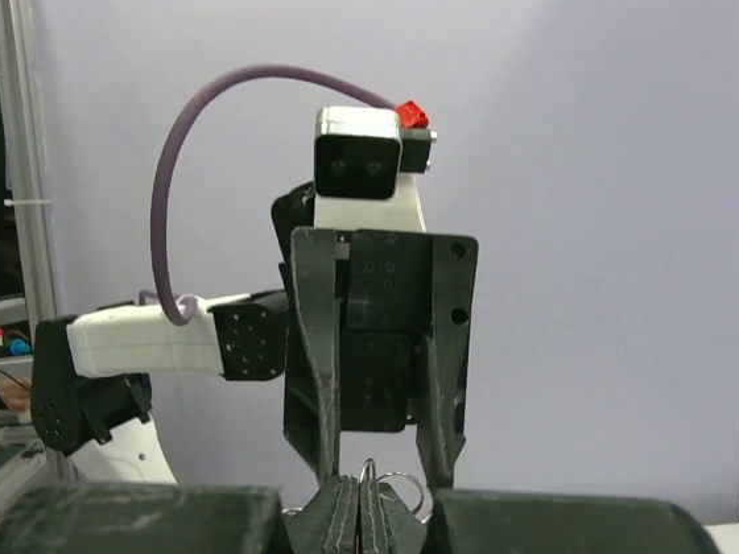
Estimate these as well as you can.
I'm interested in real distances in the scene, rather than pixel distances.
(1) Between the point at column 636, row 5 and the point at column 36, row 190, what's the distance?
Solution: 0.824 m
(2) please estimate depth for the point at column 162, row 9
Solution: 0.653 m
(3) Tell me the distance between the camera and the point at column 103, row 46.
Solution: 0.655 m
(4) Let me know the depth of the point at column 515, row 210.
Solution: 0.729 m
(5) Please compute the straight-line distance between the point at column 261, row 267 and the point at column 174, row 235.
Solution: 0.125 m
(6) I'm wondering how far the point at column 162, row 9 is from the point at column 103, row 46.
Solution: 0.091 m
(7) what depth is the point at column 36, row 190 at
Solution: 0.634 m
